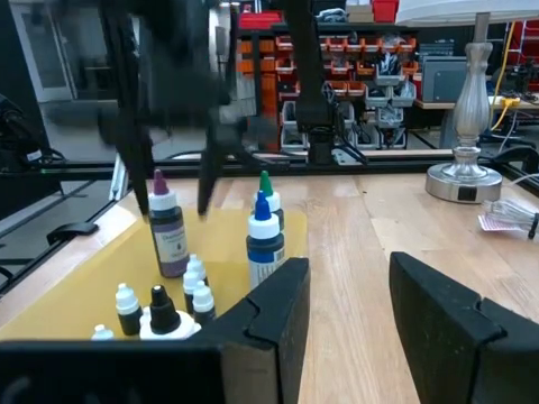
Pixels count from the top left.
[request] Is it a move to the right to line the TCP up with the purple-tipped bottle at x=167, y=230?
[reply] no
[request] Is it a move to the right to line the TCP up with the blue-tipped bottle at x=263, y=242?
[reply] no
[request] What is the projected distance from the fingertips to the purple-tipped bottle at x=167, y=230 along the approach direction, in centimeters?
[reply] 24.8 centimetres
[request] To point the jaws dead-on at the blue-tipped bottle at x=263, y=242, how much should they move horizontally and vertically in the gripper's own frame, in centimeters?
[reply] 5.1 centimetres to the left, 7.0 centimetres down
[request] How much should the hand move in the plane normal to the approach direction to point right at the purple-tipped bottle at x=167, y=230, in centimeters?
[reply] 16.6 centimetres to the left, 10.4 centimetres down
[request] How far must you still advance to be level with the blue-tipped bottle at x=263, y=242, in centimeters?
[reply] 15.4 centimetres
